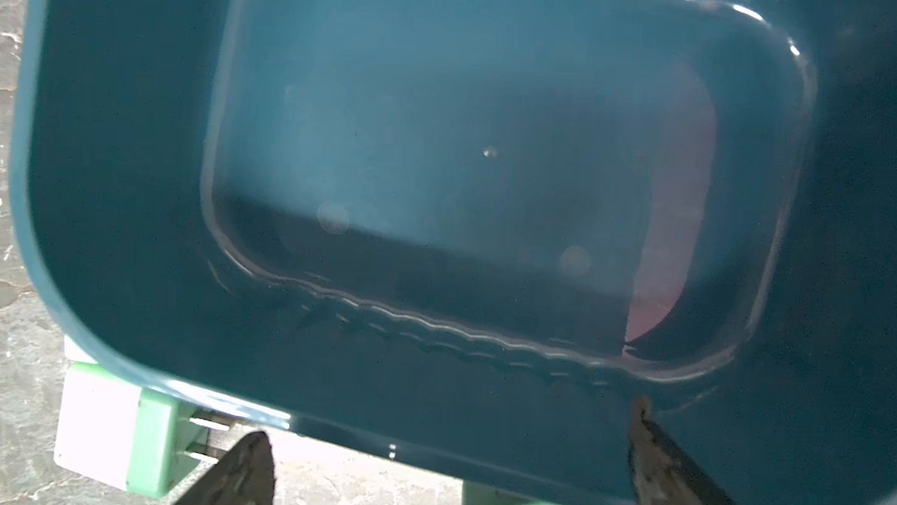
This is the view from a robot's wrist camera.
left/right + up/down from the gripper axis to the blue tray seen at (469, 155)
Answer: right by 0.008m and up by 0.039m
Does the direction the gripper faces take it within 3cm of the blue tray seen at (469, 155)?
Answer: no
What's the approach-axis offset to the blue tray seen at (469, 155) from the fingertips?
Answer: about 0.099m
